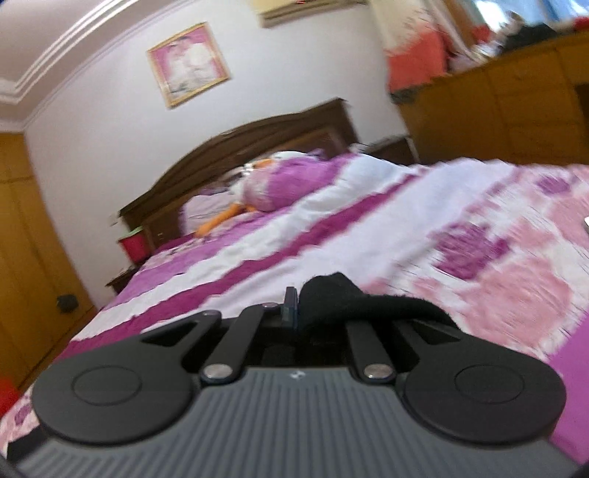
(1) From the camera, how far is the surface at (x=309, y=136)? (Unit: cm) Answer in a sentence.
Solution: The z-distance from the camera to the surface at (x=309, y=136) is 212 cm.
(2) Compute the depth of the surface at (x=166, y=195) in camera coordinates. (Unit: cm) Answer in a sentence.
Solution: The surface at (x=166, y=195) appears at a camera distance of 209 cm.
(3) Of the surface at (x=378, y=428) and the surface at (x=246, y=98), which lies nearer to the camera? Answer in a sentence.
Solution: Out of the surface at (x=378, y=428) and the surface at (x=246, y=98), closest to the camera is the surface at (x=378, y=428).
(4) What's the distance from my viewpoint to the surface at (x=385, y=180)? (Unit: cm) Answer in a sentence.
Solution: The estimated depth of the surface at (x=385, y=180) from the camera is 86 cm.
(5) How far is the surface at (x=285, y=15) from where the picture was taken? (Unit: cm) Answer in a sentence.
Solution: The estimated depth of the surface at (x=285, y=15) from the camera is 186 cm.
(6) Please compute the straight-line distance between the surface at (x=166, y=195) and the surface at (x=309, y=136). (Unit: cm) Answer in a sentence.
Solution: The surface at (x=166, y=195) and the surface at (x=309, y=136) are 127 cm apart.
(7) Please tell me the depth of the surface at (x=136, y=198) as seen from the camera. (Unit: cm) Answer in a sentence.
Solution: Seen from the camera, the surface at (x=136, y=198) lies at a depth of 212 cm.
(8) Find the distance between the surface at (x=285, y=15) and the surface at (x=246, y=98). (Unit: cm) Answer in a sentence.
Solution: The estimated distance from the surface at (x=246, y=98) to the surface at (x=285, y=15) is 87 cm.
